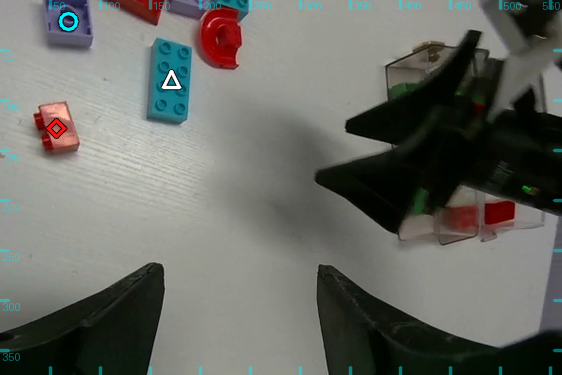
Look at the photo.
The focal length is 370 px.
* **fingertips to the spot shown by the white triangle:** 9.0 inches
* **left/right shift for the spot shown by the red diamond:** left: 5.4 inches
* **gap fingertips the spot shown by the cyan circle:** 10.3 inches
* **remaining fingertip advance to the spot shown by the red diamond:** 5.6 inches
